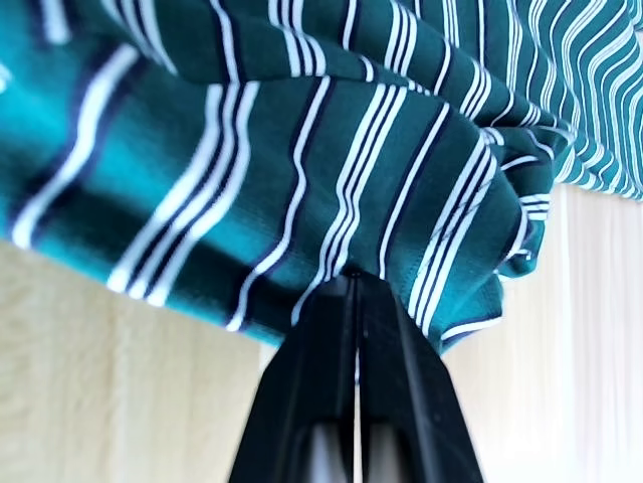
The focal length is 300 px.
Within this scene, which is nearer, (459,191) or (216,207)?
(216,207)

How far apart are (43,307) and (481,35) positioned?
0.592ft

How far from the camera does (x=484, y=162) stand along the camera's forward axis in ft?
0.37

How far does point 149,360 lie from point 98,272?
2.6cm

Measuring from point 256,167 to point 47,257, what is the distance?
5.2cm

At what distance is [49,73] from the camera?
0.209 feet

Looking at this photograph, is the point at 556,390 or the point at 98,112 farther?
the point at 556,390

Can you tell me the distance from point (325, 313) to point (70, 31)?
83mm

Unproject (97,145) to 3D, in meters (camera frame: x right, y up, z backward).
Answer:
(-0.051, 0.025, -0.069)

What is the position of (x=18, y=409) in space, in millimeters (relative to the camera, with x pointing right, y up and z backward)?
(-71, -35, -68)

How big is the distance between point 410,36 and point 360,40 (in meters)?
0.02

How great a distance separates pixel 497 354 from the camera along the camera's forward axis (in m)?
0.15

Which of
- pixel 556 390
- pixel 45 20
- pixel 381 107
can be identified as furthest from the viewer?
pixel 556 390

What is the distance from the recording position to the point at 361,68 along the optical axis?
0.09 metres

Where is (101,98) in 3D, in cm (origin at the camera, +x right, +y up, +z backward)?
(-5.0, 3.6, -6.8)

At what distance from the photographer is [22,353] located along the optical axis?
0.07 meters

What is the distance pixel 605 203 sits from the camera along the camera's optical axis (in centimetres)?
23.1

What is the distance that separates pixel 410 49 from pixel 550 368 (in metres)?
0.20

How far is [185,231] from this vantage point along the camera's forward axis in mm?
74

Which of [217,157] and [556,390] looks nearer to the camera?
[217,157]

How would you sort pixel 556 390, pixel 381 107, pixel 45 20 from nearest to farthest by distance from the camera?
1. pixel 45 20
2. pixel 381 107
3. pixel 556 390

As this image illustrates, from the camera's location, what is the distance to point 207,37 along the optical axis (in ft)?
0.26

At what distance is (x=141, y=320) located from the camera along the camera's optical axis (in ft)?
0.25
